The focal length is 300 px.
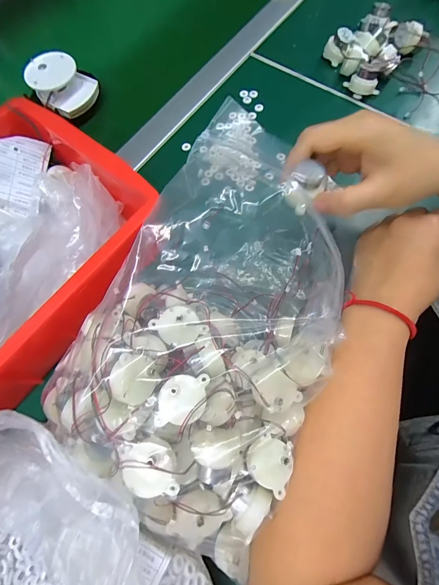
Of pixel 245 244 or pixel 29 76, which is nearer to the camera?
pixel 245 244

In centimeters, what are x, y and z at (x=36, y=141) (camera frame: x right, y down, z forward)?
(-19.4, -16.0, 32.0)

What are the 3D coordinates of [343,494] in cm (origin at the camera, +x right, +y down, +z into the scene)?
(8.4, 13.7, 20.4)

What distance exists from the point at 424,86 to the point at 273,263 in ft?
1.037

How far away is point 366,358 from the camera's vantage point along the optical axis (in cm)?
24.0

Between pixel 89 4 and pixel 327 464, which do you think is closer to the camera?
pixel 327 464

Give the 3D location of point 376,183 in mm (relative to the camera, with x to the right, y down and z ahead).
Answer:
(117, -82, 226)

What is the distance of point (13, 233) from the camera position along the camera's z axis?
283 millimetres

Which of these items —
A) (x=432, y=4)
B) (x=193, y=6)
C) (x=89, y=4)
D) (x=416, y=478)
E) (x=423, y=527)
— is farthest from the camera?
(x=193, y=6)

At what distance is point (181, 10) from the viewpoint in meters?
0.804

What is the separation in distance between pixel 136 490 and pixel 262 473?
0.084 meters

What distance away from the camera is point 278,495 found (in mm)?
211

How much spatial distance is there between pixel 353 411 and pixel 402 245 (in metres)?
0.150

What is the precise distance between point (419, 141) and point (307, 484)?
0.260m

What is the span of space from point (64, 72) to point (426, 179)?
0.430 meters

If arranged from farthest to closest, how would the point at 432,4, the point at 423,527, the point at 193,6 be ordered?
the point at 193,6
the point at 432,4
the point at 423,527

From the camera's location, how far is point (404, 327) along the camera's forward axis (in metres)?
0.246

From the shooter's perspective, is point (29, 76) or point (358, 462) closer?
point (358, 462)

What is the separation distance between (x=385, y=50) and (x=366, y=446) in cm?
44.7

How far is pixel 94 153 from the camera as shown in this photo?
276 mm

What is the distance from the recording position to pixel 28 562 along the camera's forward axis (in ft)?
0.720

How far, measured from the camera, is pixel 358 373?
236 millimetres

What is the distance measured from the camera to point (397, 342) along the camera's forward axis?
0.801 feet
